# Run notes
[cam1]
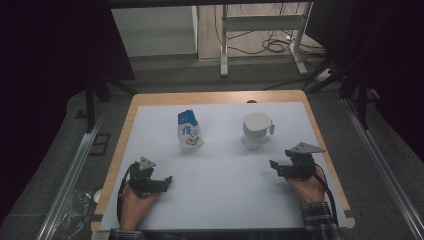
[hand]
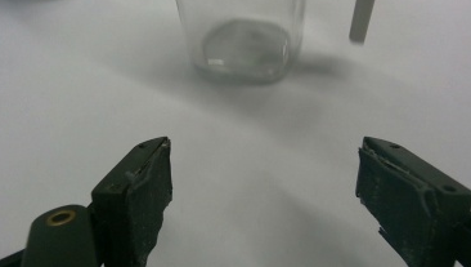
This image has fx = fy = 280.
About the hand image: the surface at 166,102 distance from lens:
183mm
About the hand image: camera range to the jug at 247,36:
221mm
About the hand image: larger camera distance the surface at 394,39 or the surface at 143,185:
the surface at 394,39
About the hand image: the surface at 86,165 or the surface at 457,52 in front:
the surface at 86,165
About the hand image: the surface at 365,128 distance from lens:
162mm
